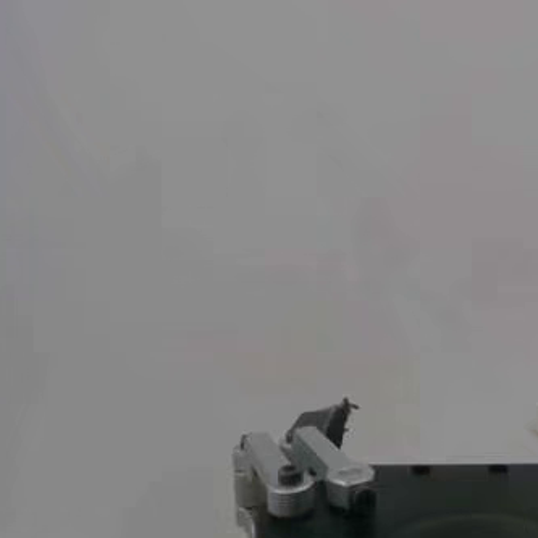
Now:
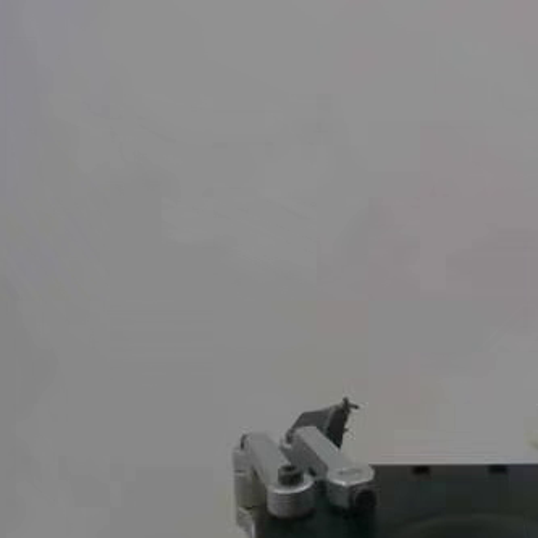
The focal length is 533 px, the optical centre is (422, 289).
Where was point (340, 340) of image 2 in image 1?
[339, 330]
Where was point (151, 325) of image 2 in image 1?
[150, 317]
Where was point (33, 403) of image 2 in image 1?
[34, 396]
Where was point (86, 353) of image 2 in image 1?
[86, 346]
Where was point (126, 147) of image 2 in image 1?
[122, 139]
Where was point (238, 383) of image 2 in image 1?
[238, 374]
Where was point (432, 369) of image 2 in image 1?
[431, 358]
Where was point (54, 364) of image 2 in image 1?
[54, 357]
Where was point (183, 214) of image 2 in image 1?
[180, 206]
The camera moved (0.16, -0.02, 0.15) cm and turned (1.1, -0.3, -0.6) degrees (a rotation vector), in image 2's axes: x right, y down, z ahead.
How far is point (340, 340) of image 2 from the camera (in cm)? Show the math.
Same point in image 1: (339, 330)
Lens distortion: small
Corrected for the turn = (339, 330) rotated by (-1.1, 0.3, 0.6) degrees = (341, 339)
Shift in x = 341 - 340 = 1 px, too small to triangulate
Depth: about 64.8 cm
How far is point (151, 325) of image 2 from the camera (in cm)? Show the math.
Same point in image 1: (150, 317)
Lens distortion: small
Corrected for the turn = (150, 317) rotated by (-1.1, 0.3, 0.6) degrees = (153, 324)
Shift in x = 153 - 151 = 2 px, too small to triangulate
Depth: about 63.5 cm
